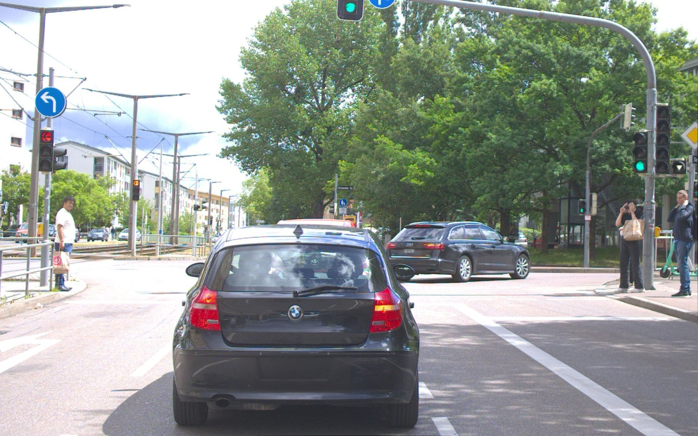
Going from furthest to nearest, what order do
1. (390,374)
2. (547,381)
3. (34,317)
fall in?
(34,317) > (547,381) > (390,374)

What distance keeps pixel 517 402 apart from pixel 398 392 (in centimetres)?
270

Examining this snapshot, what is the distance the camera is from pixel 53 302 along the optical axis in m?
19.9

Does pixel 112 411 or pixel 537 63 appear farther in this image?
pixel 537 63

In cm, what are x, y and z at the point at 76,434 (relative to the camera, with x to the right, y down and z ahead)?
(-186, 151, 858)

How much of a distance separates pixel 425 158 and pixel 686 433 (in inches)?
2013

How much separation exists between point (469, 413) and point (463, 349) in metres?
4.54

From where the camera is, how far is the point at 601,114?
180ft

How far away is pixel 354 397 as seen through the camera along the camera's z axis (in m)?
7.83

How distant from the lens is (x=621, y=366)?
12838 millimetres

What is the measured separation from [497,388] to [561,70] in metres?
43.6

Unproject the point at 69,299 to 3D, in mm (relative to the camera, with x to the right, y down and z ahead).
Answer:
(-4719, 1460, 21183)

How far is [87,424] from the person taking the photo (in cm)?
888

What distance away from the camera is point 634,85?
167 feet

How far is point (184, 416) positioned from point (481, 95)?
54904mm

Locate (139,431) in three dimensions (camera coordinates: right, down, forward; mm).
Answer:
(-1433, 1500, 8620)

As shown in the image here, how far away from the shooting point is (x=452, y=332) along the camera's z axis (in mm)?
16074

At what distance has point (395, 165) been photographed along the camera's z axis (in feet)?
204

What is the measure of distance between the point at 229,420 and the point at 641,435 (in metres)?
3.00

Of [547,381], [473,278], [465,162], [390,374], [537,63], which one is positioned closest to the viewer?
[390,374]

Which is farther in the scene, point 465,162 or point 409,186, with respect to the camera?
point 409,186

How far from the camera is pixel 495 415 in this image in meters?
9.54

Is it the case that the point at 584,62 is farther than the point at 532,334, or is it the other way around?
the point at 584,62
